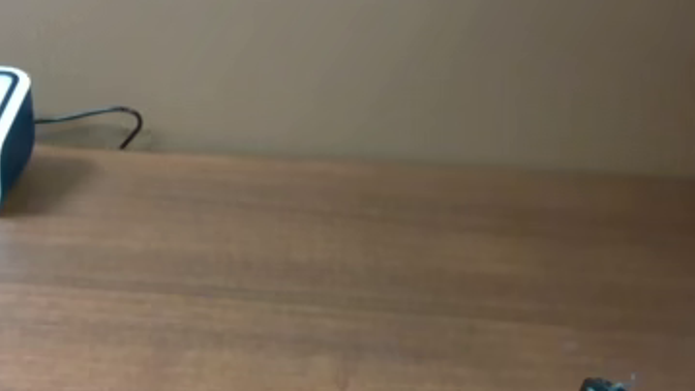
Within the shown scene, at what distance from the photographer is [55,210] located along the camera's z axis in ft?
1.596

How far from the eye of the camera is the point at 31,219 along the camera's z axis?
47.0cm

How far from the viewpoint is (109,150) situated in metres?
0.599

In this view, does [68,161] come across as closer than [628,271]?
No

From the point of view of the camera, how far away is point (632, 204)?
62.8 cm

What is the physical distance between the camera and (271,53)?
0.590 meters

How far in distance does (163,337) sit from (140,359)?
2.2 cm

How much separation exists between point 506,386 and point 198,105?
382mm

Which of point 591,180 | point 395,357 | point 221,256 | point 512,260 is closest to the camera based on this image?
point 395,357

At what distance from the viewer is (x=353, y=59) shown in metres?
0.602

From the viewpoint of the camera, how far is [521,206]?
595mm

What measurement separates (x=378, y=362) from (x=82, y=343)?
176 mm

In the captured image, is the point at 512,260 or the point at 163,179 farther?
the point at 163,179

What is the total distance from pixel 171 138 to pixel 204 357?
31.0 cm

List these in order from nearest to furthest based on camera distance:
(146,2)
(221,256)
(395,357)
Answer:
1. (395,357)
2. (221,256)
3. (146,2)

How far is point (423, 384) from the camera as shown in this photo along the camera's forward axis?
37.1 centimetres

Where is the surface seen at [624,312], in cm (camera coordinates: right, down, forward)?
(18.9, 8.1, 46.3)

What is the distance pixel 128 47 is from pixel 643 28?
1.592 feet

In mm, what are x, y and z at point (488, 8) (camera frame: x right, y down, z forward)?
(128, -173, 595)

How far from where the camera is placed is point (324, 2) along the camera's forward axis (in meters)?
0.575

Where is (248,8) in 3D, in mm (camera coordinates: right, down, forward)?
(-92, -173, 568)

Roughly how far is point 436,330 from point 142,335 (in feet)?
0.611

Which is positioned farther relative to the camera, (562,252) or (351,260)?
(562,252)
